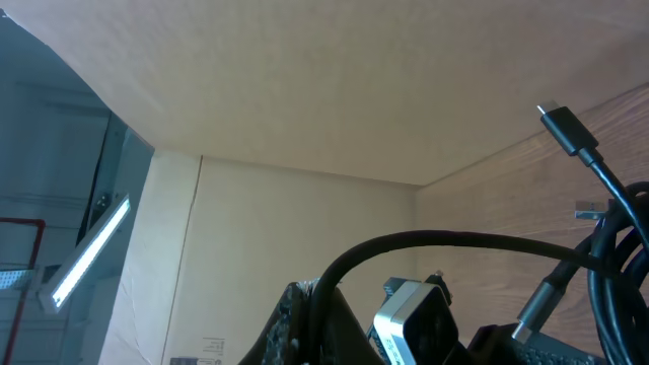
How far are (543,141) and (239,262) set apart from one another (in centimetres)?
75.8

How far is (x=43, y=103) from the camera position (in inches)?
128.47

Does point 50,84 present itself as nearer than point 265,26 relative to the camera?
No

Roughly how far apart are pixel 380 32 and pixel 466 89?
16.6 centimetres

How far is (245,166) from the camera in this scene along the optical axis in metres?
0.980

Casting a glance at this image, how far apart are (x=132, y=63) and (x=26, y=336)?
3582 mm

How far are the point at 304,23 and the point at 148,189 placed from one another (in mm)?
776

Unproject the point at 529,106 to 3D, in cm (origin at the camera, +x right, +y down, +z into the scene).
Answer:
(30.1, -10.7, 47.3)

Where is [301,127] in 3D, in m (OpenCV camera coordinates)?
(-0.038, -0.101, 0.621)

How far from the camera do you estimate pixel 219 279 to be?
0.892m

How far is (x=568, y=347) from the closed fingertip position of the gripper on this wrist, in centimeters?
17.2

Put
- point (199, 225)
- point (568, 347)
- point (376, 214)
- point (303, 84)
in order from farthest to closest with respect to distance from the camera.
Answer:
point (376, 214) > point (199, 225) > point (303, 84) > point (568, 347)

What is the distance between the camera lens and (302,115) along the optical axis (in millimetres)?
571

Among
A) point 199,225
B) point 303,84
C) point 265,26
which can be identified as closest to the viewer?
point 265,26

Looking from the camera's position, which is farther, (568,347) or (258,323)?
(258,323)

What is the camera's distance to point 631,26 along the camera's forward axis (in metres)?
0.316

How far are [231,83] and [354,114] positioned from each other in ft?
0.655

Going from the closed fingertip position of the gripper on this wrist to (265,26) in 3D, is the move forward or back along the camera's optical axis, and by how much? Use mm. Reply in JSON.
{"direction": "forward", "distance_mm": 266}

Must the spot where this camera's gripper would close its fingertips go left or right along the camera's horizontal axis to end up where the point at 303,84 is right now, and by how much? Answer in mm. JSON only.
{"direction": "left", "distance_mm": 26}

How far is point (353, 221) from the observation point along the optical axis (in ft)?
3.234

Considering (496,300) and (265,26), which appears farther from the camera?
(496,300)

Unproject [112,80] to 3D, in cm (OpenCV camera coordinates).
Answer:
(-33.4, -15.9, 52.0)

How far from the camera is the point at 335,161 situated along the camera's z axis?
0.803 m

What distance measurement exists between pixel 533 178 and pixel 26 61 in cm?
380.0

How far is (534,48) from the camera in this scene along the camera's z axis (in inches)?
13.98

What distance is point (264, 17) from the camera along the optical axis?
346 millimetres

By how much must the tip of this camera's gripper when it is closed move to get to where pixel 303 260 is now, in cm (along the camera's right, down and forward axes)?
(-5.1, 19.1, 84.2)
